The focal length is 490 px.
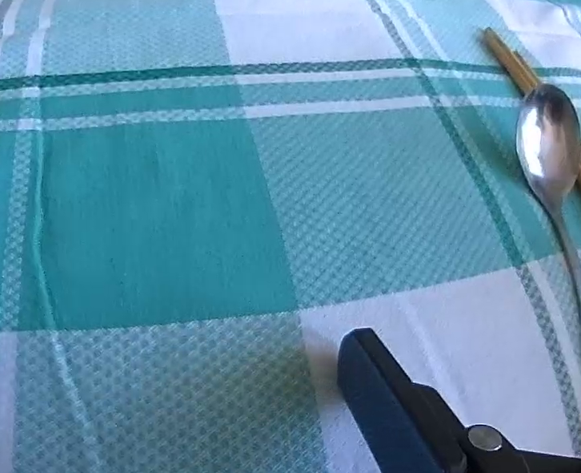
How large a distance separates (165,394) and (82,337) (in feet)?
0.082

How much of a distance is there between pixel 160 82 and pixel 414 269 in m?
0.107

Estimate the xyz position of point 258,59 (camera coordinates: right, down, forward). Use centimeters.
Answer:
(-1.0, -6.7, 18.2)

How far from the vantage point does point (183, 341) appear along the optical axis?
117 mm

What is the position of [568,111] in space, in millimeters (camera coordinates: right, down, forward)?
(114, -45, 170)

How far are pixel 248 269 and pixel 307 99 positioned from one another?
74 mm

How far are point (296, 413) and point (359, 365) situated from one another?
2.0cm

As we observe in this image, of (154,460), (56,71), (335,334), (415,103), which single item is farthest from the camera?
(415,103)

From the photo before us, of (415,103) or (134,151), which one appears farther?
(415,103)

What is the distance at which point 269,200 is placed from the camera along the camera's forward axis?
14.7 centimetres

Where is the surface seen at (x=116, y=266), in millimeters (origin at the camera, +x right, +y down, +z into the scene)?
(-45, 8, 124)

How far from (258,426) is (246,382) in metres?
0.011

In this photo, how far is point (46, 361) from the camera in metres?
0.106

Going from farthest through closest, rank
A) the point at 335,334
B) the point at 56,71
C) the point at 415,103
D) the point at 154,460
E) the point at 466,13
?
the point at 466,13
the point at 415,103
the point at 56,71
the point at 335,334
the point at 154,460

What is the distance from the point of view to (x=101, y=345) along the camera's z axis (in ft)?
0.367

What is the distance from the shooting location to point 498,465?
74 millimetres

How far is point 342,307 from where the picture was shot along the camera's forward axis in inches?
5.21

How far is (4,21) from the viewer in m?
0.172

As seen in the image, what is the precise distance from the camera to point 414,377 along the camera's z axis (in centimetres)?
12.5

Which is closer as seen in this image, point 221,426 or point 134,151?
point 221,426

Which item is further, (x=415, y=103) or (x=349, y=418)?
(x=415, y=103)

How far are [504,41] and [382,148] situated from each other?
5.18 inches

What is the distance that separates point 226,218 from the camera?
140 millimetres
